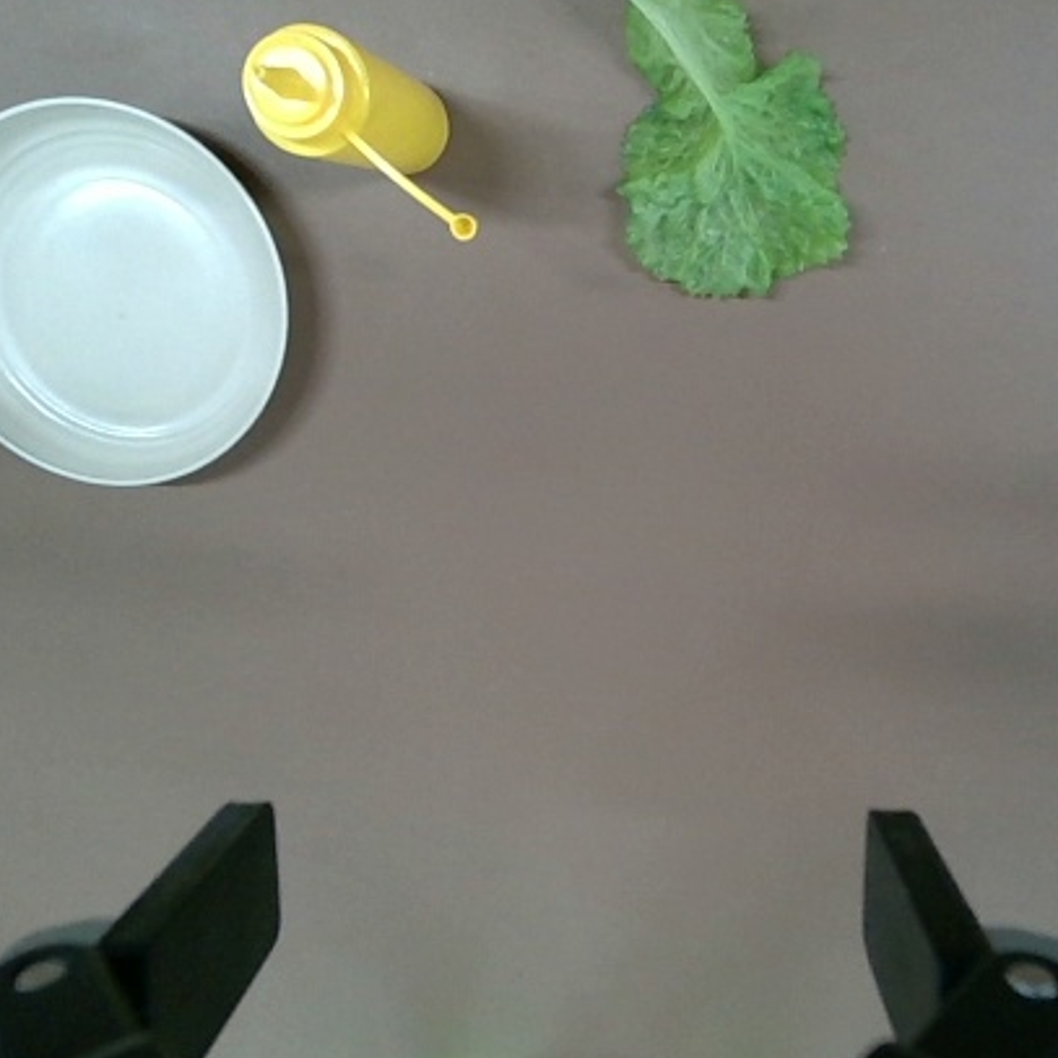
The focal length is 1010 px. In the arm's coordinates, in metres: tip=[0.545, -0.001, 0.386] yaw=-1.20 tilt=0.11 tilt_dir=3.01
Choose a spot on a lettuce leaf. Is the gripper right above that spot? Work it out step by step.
Lettuce leaf: at (729, 188)
Going straight down, the gripper lands at: (655, 428)
Gap right in the image ≈ 0.038 m
Gap up in the image ≈ 0.123 m
Image right, in the arm's axes = (cos(yaw), sin(yaw)) = (cos(-1.20), sin(-1.20)) = (0.362, -0.932)
Image up, in the arm's axes = (-sin(yaw), cos(yaw)) = (0.932, 0.362)
Move = gap right × image right + gap up × image up = 0.038 × (0.362, -0.932) + 0.123 × (0.932, 0.362) = (0.128, 0.009) m
New position = tip + move = (0.545, -0.001) + (0.128, 0.009) = (0.673, 0.008) m
Distance to move = √(0.128² + 0.009²) = 0.128 m
Lined up (within 0.02 m)? 0.128 ≥ 0.02, so no
